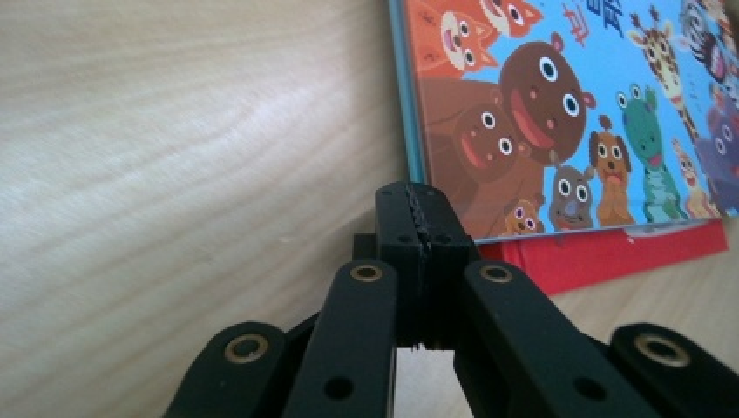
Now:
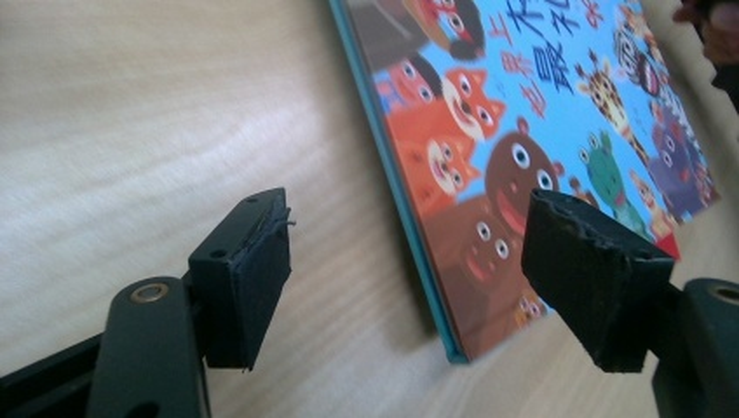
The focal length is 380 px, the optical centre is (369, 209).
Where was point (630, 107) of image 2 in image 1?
[686, 78]
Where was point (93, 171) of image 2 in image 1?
[89, 165]
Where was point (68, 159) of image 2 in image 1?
[61, 152]
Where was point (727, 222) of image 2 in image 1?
out of view
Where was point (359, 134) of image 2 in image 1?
[388, 116]
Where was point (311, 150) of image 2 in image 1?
[334, 135]
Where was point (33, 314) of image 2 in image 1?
[30, 330]
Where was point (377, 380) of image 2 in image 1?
[406, 389]
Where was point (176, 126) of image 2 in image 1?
[182, 110]
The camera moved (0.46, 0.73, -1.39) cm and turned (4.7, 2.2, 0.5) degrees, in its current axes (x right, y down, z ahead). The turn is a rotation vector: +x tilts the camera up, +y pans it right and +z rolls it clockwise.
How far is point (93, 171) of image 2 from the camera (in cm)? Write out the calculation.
Same point in image 1: (89, 165)
Lens distortion: small
With the camera's turn undone = (89, 165) rotated by (-4.7, -2.2, -0.5) degrees = (67, 198)
Shift in y = 198 - 171 = 27 px
Pixels from centre = 198 - 209 = -11 px
Depth = (focal length * move down - pixels from centre * move ahead) / shift = (380 * 0.73 - (-11) * (-1.39)) / 27 = (277.4 - 15.29) / 27 = 262.11 / 27 = 9.7 cm
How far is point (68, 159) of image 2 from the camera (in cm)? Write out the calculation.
Same point in image 1: (61, 152)
Lens distortion: small
With the camera's turn undone = (61, 152) rotated by (-4.7, -2.2, -0.5) degrees = (39, 185)
Shift in x = 39 - 68 = -29 px
Pixels from centre = 39 - 369 = -330 px
Depth = (focal length * move right - pixels from centre * move ahead) / shift = (380 * 0.46 - (-330) * (-1.39)) / (-29) = (174.8 - 458.7) / (-29) = -283.9 / (-29) = 9.8 cm
